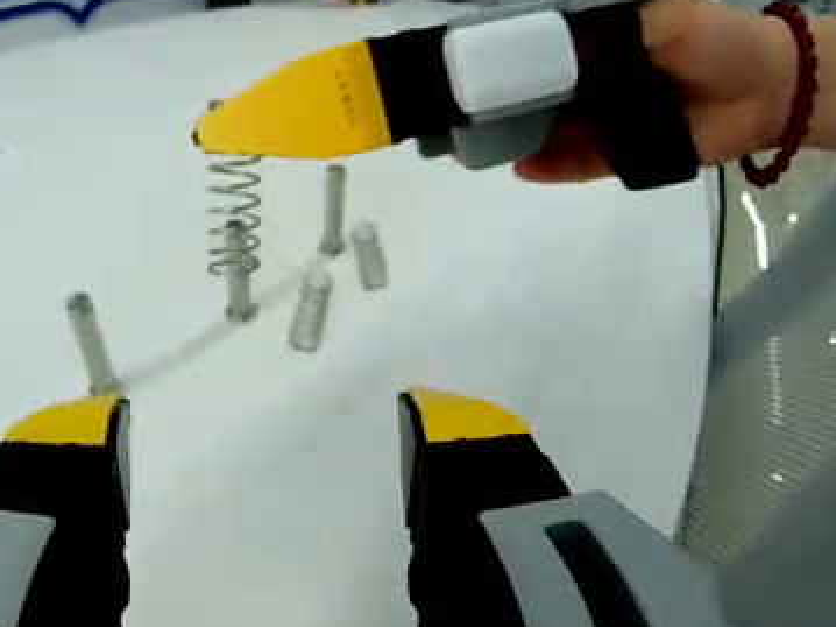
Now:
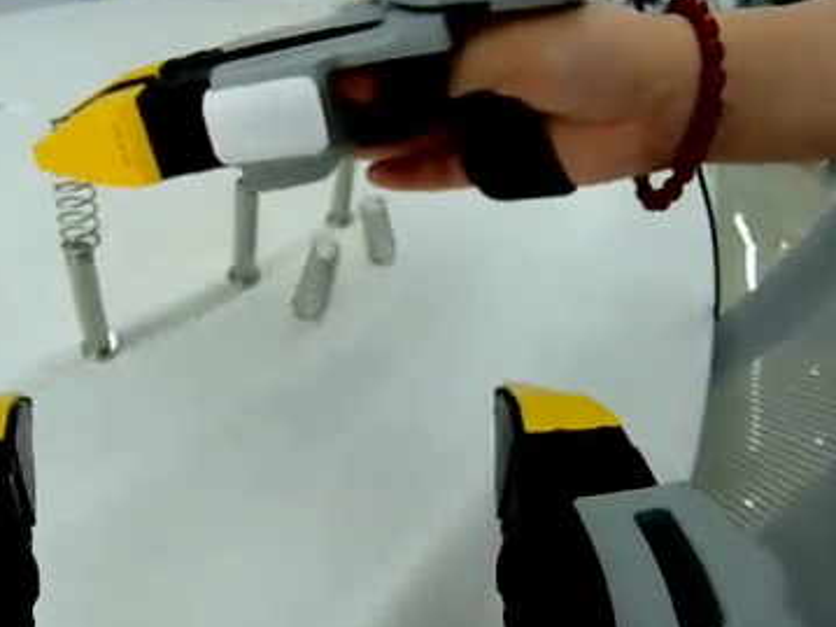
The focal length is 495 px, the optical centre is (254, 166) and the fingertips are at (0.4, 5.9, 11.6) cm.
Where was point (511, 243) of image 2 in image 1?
[503, 258]
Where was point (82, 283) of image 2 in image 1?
[86, 332]
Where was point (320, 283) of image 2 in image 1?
[315, 314]
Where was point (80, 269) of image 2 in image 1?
[83, 320]
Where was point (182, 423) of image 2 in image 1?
[187, 457]
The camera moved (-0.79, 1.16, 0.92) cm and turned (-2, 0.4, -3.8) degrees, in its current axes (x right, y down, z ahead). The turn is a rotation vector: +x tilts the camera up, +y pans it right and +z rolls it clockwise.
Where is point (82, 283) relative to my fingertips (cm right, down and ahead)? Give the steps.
Match in image 1: (86, 332)
Lens distortion: too large to triangulate
Depth by eye ≈ 17.8 cm
Right of the camera ≈ -6.6 cm
Down from the camera ≈ 4.5 cm
From the fingertips = (right, down, depth) - fingertips = (-6.6, 4.5, 17.8) - (0.4, 5.9, 11.6) = (-7.0, -1.4, 6.2) cm
Between the fingers? no
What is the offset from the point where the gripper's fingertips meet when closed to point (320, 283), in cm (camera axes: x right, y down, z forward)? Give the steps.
Match in image 1: (315, 314)
Lens distortion: small
Without the rotation = (315, 314) rotated by (2, -0.4, 3.8) degrees = (302, 299)
Disparity in x = 302 - 320 = -18 px
Pixels from centre = 302 - 254 = 48 px
Depth = (focal length · move right - pixels from centre · move ahead) / disparity = (495 · (-0.79) - 48 · 0.92) / (-18) = (-391.05 - 44.16) / (-18) = -435.21 / (-18) = 24.2 cm
Right of the camera ≈ 3.3 cm
Down from the camera ≈ 5.9 cm
From the fingertips = (right, down, depth) - fingertips = (3.3, 5.9, 24.2) - (0.4, 5.9, 11.6) = (2.9, 0.0, 12.6) cm
Between the fingers? no
